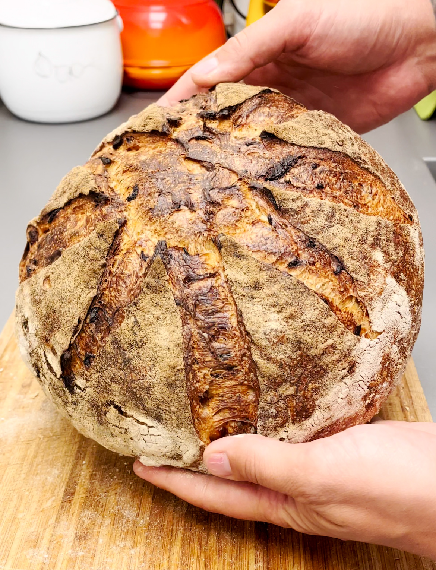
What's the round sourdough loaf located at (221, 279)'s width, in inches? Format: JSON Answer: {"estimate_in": 9.4}
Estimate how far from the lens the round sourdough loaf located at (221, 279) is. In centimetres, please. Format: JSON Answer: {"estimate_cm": 49.8}
